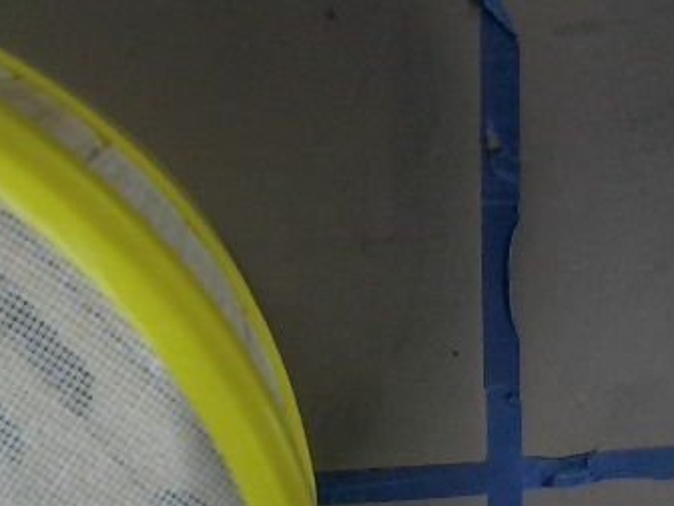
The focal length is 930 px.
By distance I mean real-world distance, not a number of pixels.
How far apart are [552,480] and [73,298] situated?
174 millimetres

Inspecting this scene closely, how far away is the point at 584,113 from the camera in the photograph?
254 mm

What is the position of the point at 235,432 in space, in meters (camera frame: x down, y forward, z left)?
(0.023, 0.116, 0.013)

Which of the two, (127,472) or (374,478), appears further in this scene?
(374,478)

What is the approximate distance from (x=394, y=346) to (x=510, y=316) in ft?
0.11

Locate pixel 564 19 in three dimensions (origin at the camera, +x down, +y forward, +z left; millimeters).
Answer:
(-59, 249, -57)

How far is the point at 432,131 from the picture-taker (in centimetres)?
24.9

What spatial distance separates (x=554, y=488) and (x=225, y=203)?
0.12 m

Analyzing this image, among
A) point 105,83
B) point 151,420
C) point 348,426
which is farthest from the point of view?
point 348,426

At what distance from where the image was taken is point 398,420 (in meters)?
0.26

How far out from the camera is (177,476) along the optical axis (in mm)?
146

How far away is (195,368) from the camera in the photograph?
4.48 inches

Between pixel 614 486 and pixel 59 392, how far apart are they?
18.2 cm

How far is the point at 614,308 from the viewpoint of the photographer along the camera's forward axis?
26.3 centimetres

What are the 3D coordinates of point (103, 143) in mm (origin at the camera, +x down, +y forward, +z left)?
(-15, 125, 31)

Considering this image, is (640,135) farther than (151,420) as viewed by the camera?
Yes

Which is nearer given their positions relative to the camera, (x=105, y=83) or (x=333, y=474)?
(x=105, y=83)

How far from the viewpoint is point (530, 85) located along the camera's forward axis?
0.25m

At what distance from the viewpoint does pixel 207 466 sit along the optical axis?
0.14 metres

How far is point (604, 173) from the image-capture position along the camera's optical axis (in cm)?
25.7

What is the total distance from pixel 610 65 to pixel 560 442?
103 millimetres

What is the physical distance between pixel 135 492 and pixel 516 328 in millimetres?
140

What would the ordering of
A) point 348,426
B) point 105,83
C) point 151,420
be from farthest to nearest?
point 348,426 > point 105,83 > point 151,420
